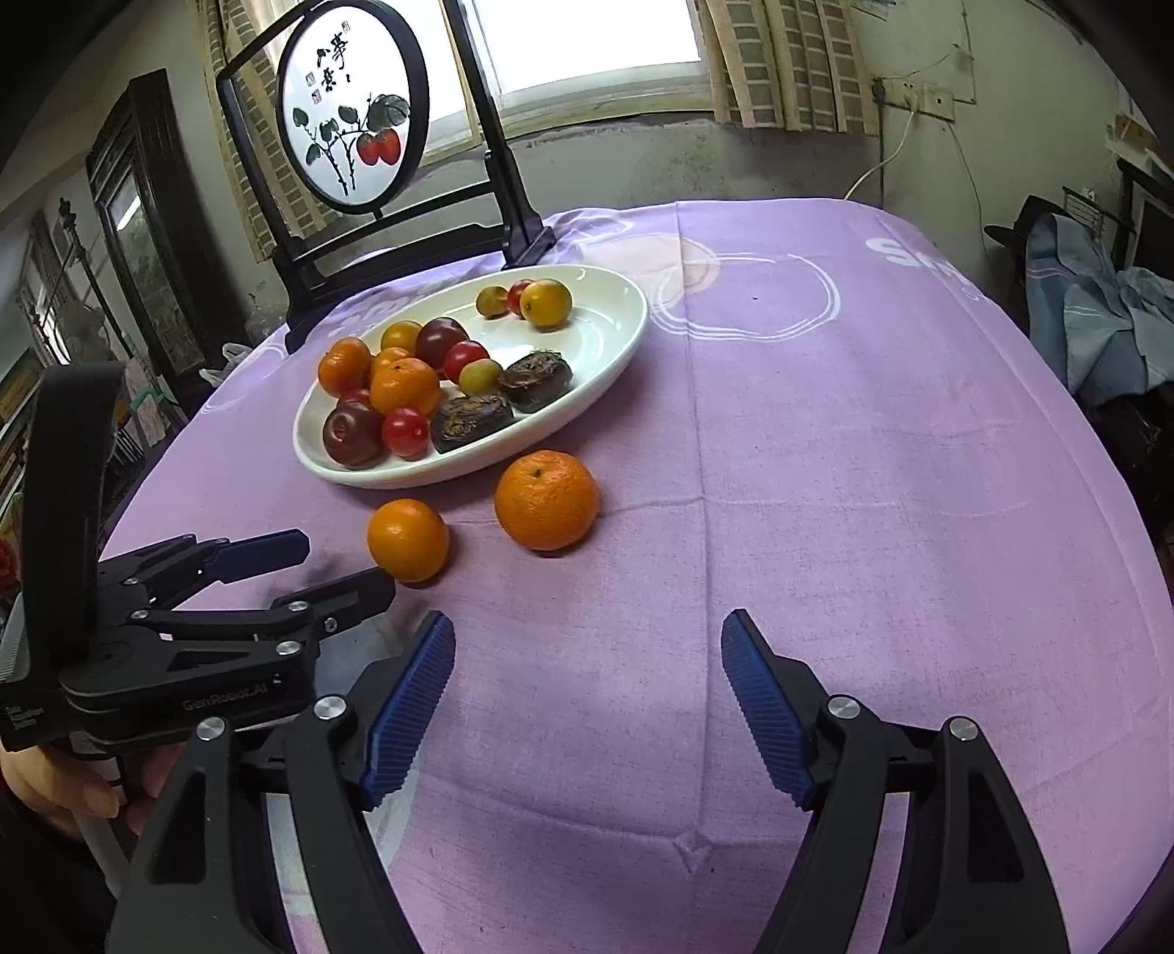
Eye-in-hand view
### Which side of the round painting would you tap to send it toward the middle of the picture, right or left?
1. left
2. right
1

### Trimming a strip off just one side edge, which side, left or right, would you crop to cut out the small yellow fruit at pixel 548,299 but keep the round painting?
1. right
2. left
1

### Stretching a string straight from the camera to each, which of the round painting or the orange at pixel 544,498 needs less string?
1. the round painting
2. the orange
2

